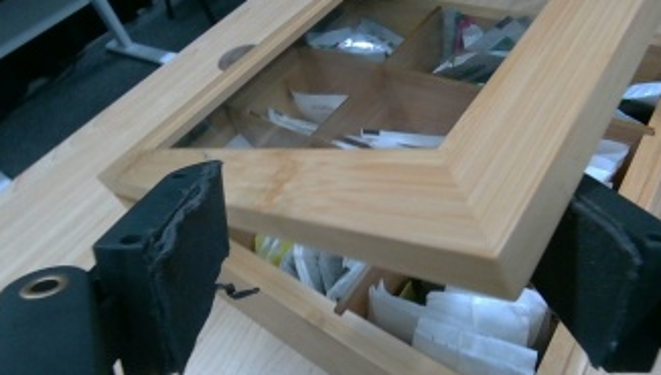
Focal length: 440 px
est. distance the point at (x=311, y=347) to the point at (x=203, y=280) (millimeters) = 131
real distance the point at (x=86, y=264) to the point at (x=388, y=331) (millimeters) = 245
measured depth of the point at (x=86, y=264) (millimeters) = 312
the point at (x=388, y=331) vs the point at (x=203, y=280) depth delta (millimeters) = 78
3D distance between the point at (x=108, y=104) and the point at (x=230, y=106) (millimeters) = 1738
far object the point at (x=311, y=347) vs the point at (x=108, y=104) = point at (x=108, y=104)
